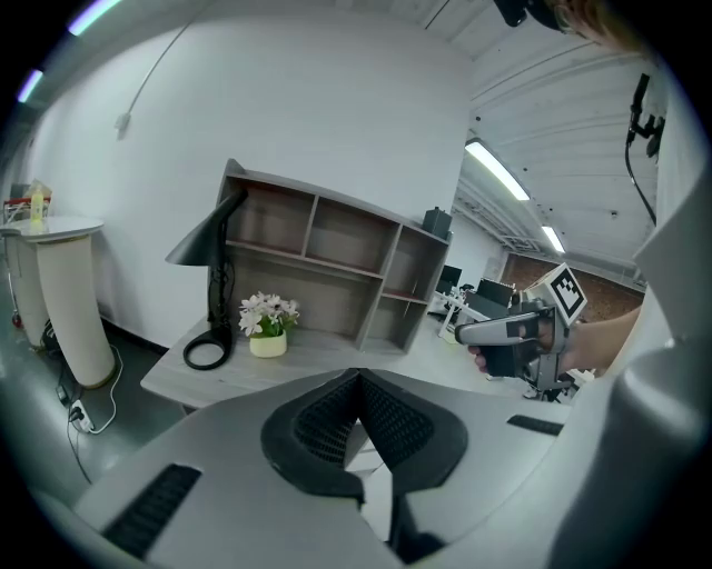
**Compute the depth of the desk located at (317, 350) in camera coordinates.
A: 39 cm
B: 63 cm
C: 24 cm
D: 15 cm**
B

**Let me know the depth of the spot at pixel (230, 199).
A: 39 cm
B: 5 cm
C: 10 cm
D: 19 cm**
A

**What depth would a depth sensor at the camera report for the spot at pixel (494, 221)?
A: 219 cm
B: 318 cm**
B

**Of the spot at pixel (229, 345) and the spot at pixel (414, 408), which lies nearer to the camera?
A: the spot at pixel (414, 408)
B: the spot at pixel (229, 345)**
A

**What's the 3D distance the spot at pixel (494, 221) to the spot at pixel (498, 200)?
A: 93 cm
B: 379 cm
C: 187 cm
D: 766 cm**
A

